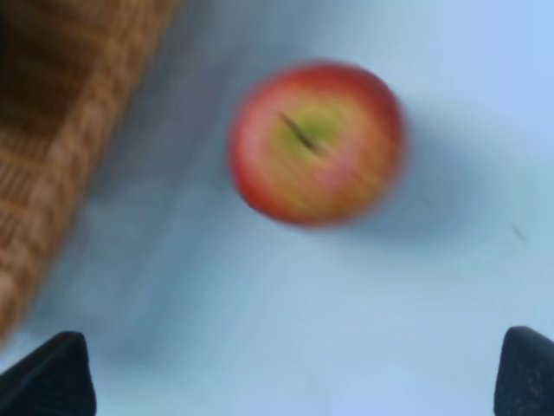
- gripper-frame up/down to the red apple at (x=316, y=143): 0.013 metres up
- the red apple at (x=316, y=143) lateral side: right
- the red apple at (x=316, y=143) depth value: 0.225 metres
